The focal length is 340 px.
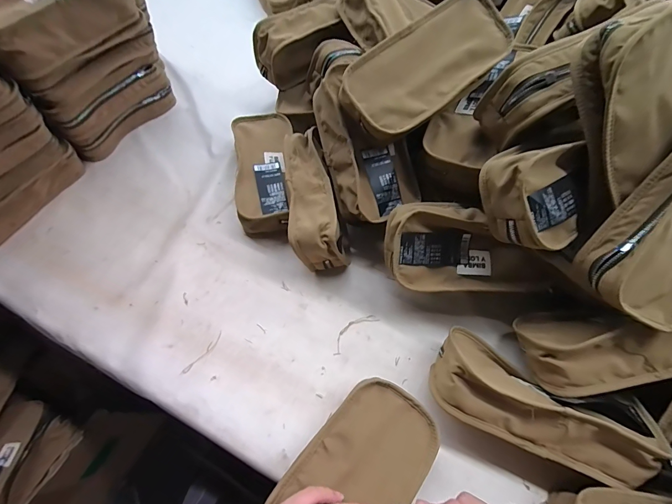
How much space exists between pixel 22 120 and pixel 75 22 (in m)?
0.134

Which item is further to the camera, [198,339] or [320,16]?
[320,16]

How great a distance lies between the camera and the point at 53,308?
1.371ft

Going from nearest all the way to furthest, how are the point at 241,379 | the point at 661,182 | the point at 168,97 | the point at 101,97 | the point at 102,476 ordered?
the point at 661,182 < the point at 241,379 < the point at 101,97 < the point at 168,97 < the point at 102,476

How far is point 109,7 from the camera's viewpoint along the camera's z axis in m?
0.435

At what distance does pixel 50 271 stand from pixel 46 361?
1.344ft

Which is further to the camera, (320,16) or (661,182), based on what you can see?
(320,16)

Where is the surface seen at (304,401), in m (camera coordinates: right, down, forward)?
(-0.034, 0.161, 0.371)

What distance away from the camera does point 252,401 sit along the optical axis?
369 mm

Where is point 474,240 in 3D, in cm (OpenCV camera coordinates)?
(15.3, -1.3, 38.1)

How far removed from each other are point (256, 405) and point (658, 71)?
17.90 inches

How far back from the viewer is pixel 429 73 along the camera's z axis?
0.377m

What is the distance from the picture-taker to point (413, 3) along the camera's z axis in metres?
0.534

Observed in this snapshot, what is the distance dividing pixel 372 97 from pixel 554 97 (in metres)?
0.169

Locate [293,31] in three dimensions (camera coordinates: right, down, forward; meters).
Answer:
(-0.062, -0.320, 0.502)

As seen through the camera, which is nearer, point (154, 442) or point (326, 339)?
point (326, 339)

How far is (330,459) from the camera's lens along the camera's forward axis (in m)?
0.307

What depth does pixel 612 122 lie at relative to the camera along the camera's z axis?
26.8 centimetres

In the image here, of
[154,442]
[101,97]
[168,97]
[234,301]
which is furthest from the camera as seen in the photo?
[154,442]

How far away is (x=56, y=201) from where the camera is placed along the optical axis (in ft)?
1.649

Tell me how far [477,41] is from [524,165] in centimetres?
18.0

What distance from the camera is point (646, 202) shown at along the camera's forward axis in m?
0.287

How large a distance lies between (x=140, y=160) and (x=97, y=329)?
273 mm
